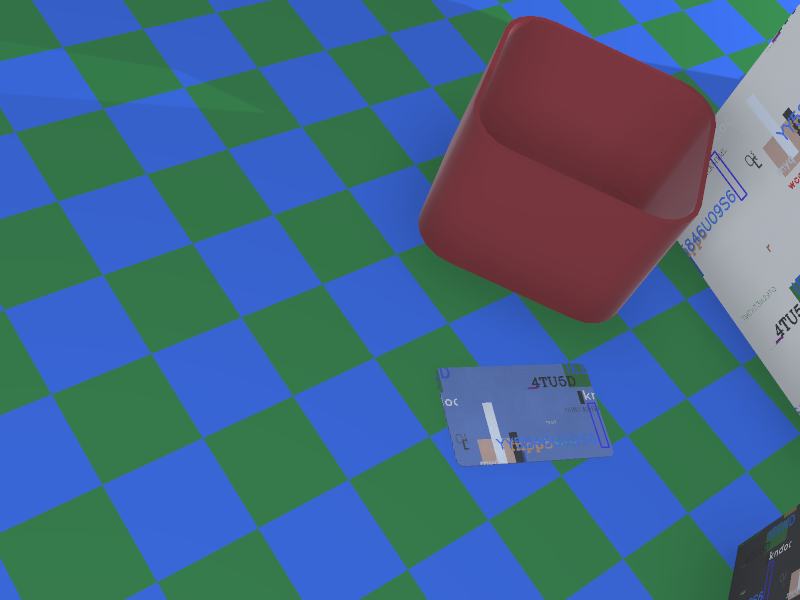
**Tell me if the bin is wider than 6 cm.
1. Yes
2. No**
1. Yes

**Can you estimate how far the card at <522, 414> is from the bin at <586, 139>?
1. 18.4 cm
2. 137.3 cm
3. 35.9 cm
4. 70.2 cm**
1. 18.4 cm

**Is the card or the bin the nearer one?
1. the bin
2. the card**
2. the card

